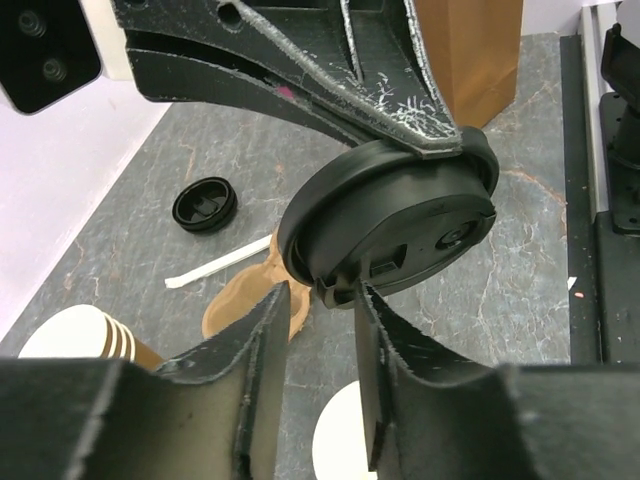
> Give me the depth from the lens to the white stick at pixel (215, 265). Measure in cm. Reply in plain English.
The white stick at pixel (215, 265) appears at a camera distance of 50.0 cm.
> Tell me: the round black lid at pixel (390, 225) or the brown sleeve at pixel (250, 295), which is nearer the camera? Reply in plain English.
Of the round black lid at pixel (390, 225) and the brown sleeve at pixel (250, 295), the one in front from the camera's view is the round black lid.
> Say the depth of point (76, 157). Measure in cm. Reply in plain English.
Along the camera's viewing axis, point (76, 157) is 65.3 cm out.
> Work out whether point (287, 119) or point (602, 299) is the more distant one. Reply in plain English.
In terms of distance to the camera, between point (287, 119) and point (602, 299) the larger belongs to point (602, 299).
